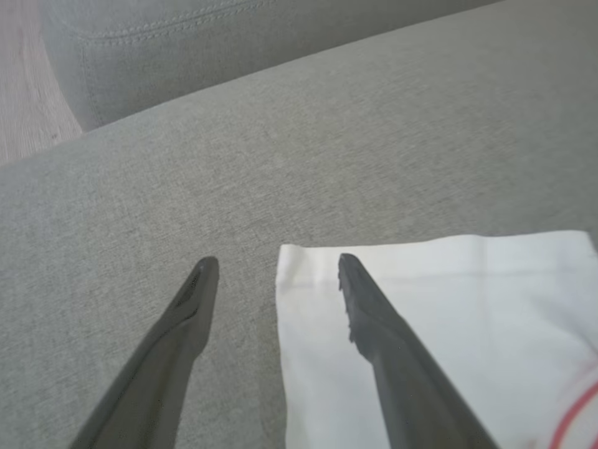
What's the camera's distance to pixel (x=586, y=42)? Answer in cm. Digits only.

21.6

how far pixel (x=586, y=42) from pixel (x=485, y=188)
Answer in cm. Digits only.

16.4

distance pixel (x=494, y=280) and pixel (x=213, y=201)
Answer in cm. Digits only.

13.4

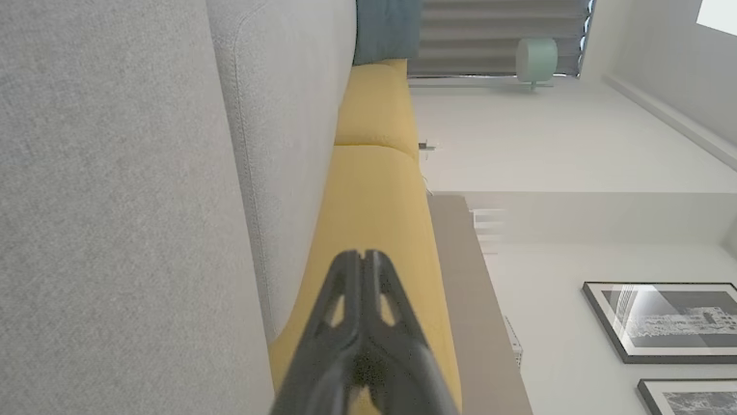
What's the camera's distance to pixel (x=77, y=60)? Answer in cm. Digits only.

20.0

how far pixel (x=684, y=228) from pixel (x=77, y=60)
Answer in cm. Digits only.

256.8

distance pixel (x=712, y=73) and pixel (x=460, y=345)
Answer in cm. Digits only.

247.1

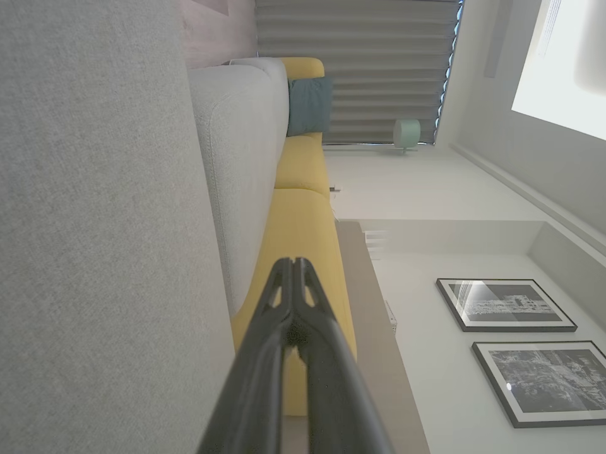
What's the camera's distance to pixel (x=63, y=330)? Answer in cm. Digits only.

15.8

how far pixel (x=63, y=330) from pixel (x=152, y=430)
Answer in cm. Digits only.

14.3

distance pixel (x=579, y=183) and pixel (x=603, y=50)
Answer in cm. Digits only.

91.1

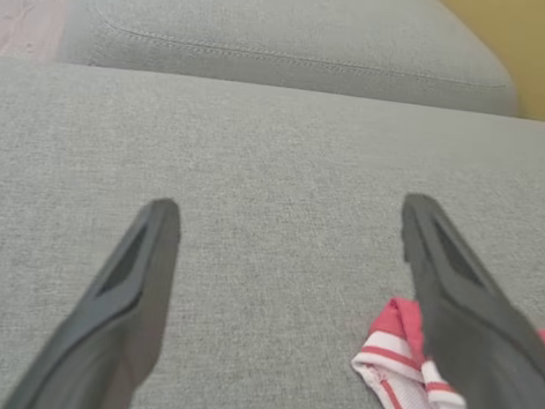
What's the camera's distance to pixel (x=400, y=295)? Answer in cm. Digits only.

27.6

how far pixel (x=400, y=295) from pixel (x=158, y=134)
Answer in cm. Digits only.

17.4

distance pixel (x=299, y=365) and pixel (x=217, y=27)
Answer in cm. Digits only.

45.0

